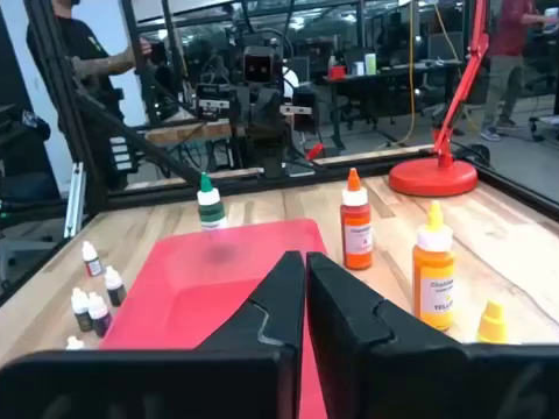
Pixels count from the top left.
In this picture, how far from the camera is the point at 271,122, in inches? I'd say 23.1 inches.
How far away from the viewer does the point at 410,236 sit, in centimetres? I'd estimate 50.9 centimetres.
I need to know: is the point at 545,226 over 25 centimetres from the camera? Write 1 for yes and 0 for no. 1
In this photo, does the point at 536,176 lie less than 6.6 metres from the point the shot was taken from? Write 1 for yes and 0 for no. 1
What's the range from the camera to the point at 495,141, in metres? It's roughly 4.050 metres from the lens.
